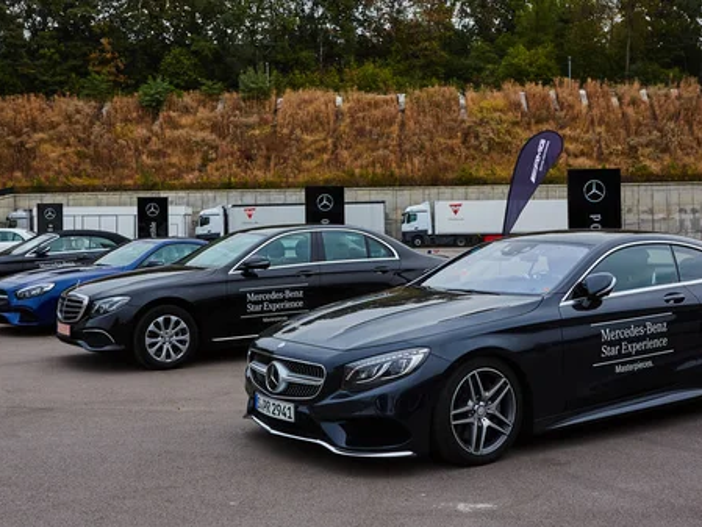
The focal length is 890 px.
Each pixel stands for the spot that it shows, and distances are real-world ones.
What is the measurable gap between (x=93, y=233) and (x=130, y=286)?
7771 millimetres

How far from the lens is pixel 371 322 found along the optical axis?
577 centimetres

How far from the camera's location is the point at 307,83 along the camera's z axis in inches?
2800

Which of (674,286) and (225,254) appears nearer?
(674,286)

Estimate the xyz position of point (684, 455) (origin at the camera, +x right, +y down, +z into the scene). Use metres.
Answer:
(2.15, 1.24, 5.74)

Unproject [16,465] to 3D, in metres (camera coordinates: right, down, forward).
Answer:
(-2.16, 1.30, 5.73)

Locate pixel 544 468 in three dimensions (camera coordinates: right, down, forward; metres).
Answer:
(1.19, 1.26, 5.47)

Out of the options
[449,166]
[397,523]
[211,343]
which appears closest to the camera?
[397,523]

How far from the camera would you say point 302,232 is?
408 inches

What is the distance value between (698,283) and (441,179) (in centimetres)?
4334

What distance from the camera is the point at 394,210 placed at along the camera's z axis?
49373 millimetres

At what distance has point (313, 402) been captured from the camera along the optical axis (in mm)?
5363

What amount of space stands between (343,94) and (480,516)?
5831 cm

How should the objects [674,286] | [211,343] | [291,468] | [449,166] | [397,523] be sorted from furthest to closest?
[449,166]
[211,343]
[674,286]
[291,468]
[397,523]

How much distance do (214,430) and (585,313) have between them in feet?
9.28

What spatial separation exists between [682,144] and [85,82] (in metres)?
43.7

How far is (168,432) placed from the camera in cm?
663

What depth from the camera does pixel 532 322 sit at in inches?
227

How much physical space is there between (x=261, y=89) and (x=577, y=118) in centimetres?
2123

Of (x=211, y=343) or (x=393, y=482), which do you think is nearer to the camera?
(x=393, y=482)

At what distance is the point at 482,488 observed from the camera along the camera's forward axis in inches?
199

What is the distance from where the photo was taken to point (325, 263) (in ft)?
34.1

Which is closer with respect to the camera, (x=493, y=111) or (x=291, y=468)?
(x=291, y=468)
